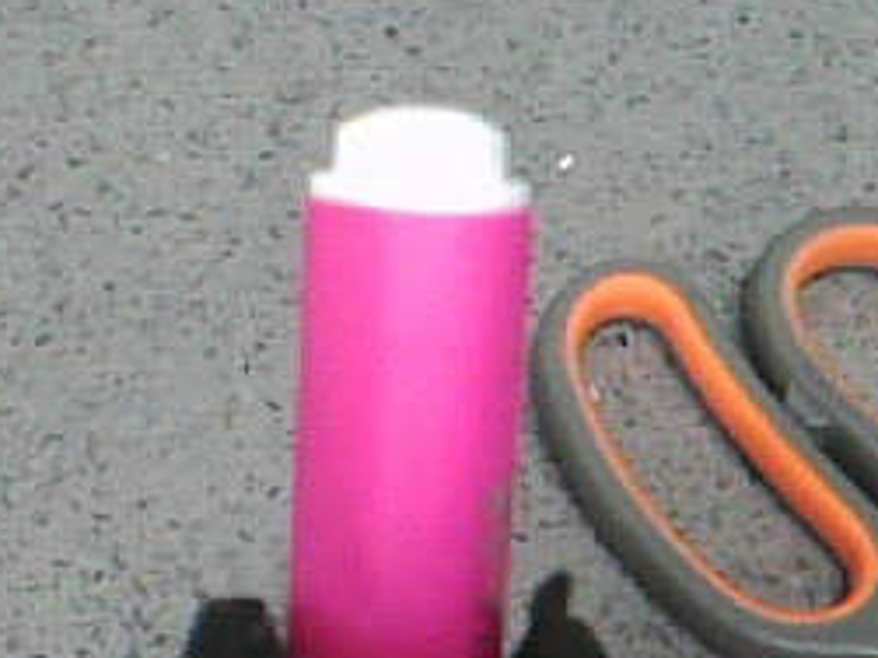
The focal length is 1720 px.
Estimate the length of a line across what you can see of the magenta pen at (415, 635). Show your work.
Actual span ~ 1.3 cm
Opposite edges: (288, 630), (501, 640)
Span in the image = sqrt((501 - 288)**2 + (640 - 630)**2) = 213 px
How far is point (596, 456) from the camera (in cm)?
26.3
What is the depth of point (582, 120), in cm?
31.5
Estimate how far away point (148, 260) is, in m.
0.295
